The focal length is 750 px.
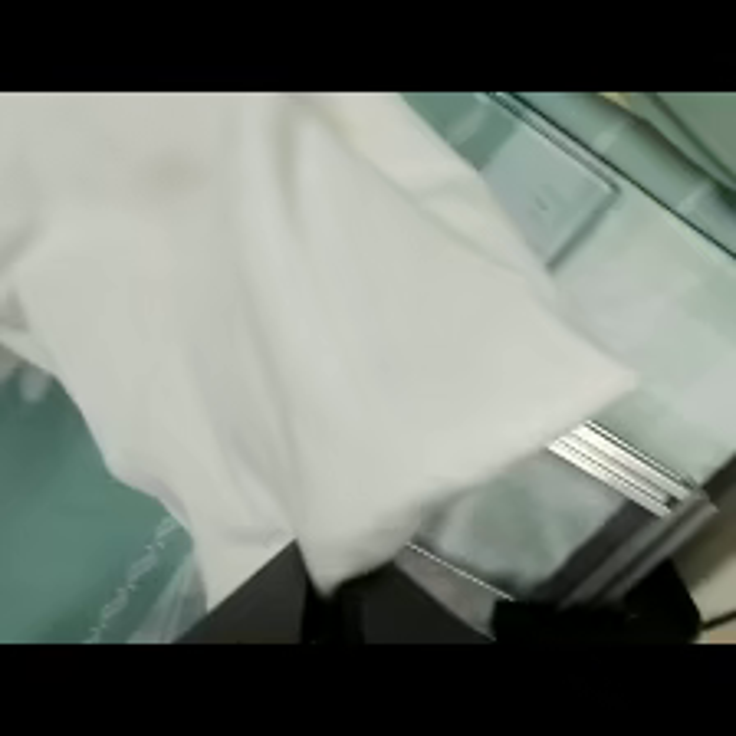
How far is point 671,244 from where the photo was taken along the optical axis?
376 millimetres

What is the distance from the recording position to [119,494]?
1.402 feet

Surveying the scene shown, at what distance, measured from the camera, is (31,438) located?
41.1 centimetres

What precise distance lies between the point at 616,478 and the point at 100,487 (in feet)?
0.957

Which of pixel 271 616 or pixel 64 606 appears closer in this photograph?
pixel 271 616

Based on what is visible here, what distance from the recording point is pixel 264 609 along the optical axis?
0.472 ft

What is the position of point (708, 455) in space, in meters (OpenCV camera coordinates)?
(0.216, 0.025, 0.421)

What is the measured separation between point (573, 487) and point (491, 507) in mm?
47

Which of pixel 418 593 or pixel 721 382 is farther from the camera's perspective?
pixel 721 382

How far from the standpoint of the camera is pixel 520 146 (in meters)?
0.358

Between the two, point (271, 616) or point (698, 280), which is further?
point (698, 280)

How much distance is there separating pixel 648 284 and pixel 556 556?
167 millimetres

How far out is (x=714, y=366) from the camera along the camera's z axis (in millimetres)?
400

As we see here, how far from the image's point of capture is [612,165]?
36.3 cm

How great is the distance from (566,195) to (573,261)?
33 millimetres

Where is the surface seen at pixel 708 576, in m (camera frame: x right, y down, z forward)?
(0.234, 0.100, 0.455)

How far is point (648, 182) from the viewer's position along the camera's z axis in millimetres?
365

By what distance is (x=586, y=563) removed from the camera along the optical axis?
45.0 centimetres

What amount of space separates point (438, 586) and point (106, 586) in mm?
199

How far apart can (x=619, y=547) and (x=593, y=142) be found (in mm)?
230

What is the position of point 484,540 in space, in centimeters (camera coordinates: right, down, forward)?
(9.8, 7.7, 44.5)
